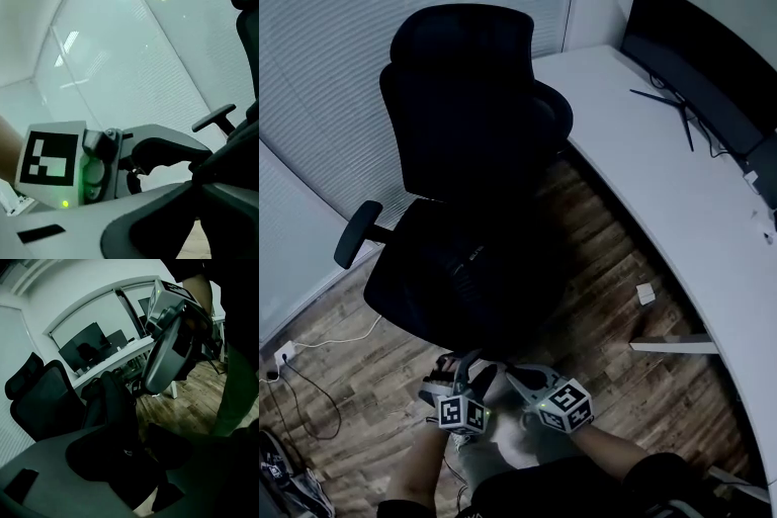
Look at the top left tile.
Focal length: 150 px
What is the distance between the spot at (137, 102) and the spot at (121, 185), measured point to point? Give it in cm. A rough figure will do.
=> 116 cm
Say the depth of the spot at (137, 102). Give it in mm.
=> 1285 mm
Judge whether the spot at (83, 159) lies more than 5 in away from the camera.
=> yes
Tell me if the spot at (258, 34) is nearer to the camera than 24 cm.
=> no
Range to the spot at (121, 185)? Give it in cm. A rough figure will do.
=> 17 cm
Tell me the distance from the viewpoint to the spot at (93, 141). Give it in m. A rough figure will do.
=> 0.17 m
